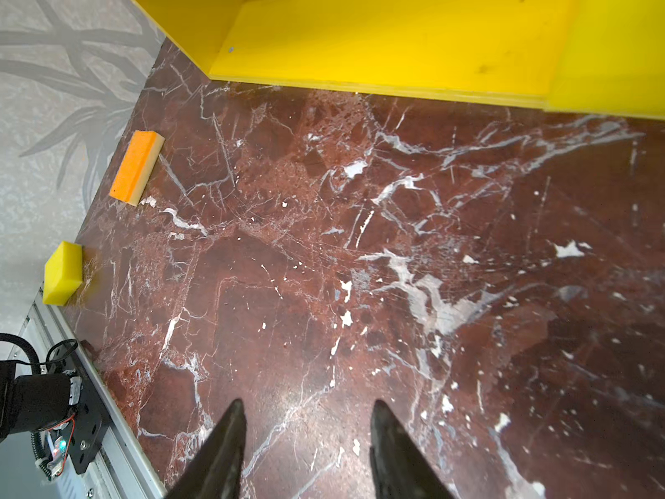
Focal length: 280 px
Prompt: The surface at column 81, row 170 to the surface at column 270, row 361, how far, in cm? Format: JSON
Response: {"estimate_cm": 61.0}

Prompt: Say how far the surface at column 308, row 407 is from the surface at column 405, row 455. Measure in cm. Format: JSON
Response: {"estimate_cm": 16.8}

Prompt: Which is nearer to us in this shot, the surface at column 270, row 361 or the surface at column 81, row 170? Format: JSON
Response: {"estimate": "surface at column 270, row 361"}

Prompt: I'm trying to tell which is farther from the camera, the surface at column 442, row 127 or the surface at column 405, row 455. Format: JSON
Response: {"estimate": "surface at column 442, row 127"}

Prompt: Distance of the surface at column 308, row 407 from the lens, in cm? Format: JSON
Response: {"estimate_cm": 21.8}

